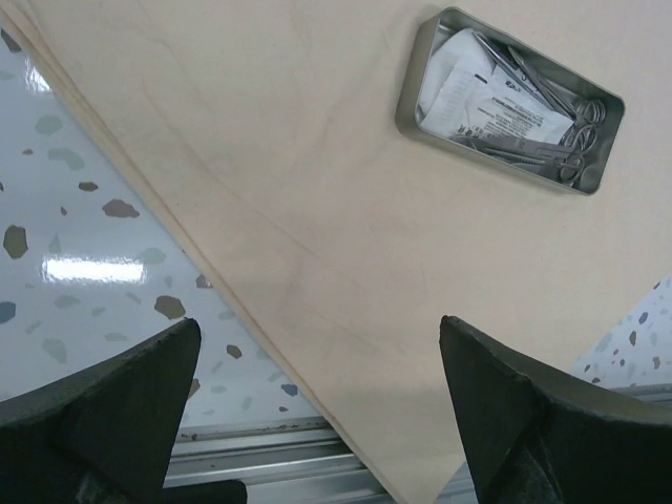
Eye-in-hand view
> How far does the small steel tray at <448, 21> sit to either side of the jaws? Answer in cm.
right: 8.9 cm
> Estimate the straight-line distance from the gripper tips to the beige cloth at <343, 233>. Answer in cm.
17.1 cm
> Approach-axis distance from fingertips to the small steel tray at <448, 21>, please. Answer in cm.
25.2 cm
